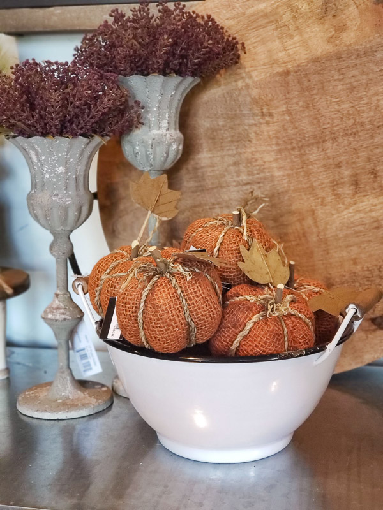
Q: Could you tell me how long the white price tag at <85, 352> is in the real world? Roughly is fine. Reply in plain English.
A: Along its longest axis, the white price tag at <85, 352> measures 7 centimeters.
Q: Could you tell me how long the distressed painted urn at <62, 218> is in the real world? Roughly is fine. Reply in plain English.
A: Along its longest axis, the distressed painted urn at <62, 218> measures 36 centimeters.
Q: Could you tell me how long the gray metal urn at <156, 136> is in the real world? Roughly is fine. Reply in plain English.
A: Along its longest axis, the gray metal urn at <156, 136> measures 43 centimeters.
